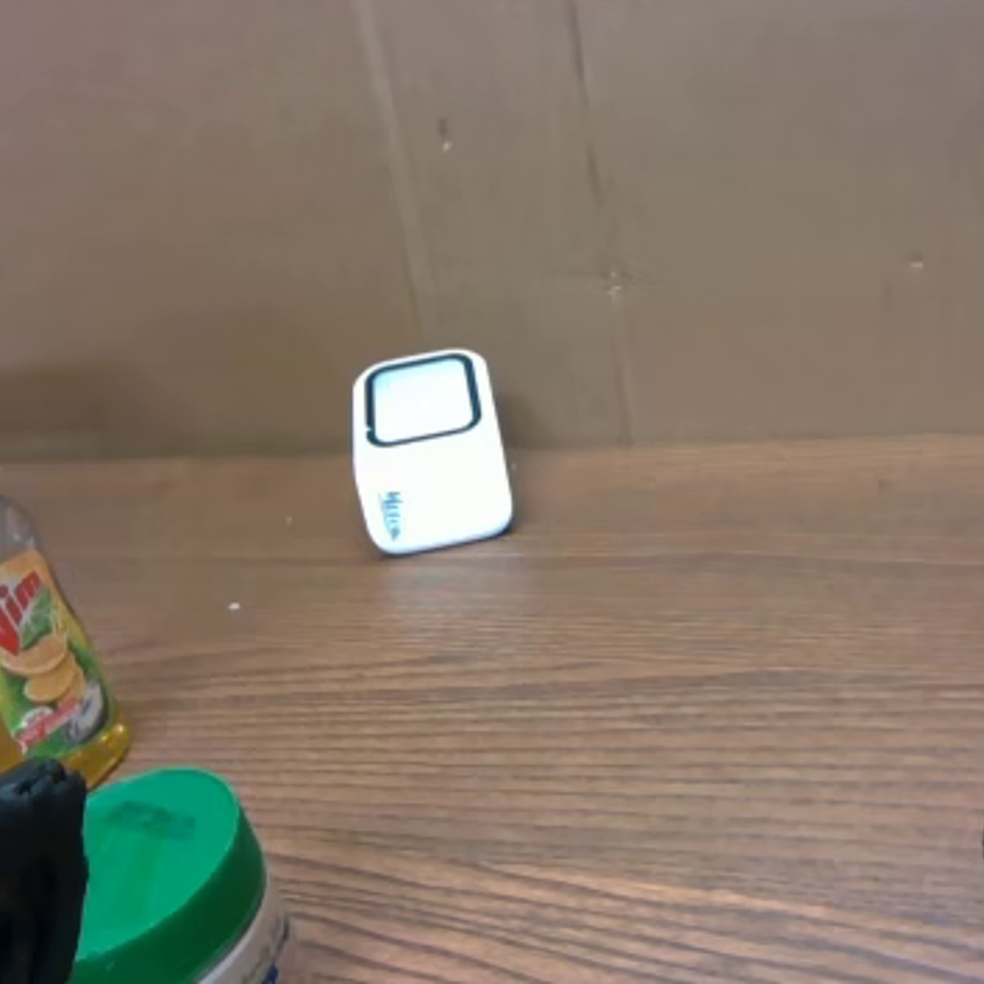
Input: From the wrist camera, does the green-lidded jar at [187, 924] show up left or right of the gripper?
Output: Left.
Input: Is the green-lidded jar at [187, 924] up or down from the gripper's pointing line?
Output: Down.
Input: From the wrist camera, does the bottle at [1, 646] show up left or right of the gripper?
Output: Left.
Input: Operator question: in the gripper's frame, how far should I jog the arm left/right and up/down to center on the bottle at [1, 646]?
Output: 23.1 centimeters to the left, then 14.4 centimeters down.
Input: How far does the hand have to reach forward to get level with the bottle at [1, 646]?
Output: 23.3 centimeters.
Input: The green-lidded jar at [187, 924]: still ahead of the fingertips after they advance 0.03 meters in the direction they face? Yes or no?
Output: Yes.
